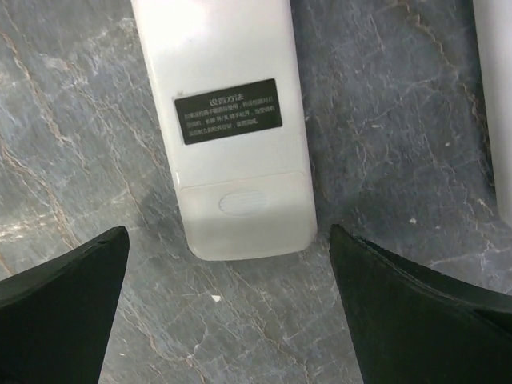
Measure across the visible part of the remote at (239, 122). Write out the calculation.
Actual size ≈ 5.2 cm
Edges: (161, 133), (302, 114)
Apparent size = √((302 - 161)² + (133 - 114)²) = 142 px
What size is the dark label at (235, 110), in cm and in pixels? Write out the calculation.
Actual size ≈ 3.6 cm
Edges: (179, 122), (278, 102)
Apparent size = √((278 - 179)² + (122 - 102)²) = 101 px
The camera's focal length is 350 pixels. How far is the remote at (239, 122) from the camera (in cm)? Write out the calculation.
Depth = focal length × actual size / apparent size = 350 × 5.2 / 142 = 12.8 cm
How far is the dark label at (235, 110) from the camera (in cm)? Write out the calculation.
Depth = focal length × actual size / apparent size = 350 × 3.6 / 101 = 12.5 cm
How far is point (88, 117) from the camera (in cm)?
15.0
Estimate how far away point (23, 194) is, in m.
0.165
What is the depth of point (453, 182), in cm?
14.1
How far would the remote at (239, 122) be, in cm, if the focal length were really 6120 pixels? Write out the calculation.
Depth = focal length × actual size / apparent size = 6120 × 5.2 / 142 = 224.1 cm
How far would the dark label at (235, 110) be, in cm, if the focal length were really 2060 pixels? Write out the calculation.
Depth = focal length × actual size / apparent size = 2060 × 3.6 / 101 = 73.4 cm
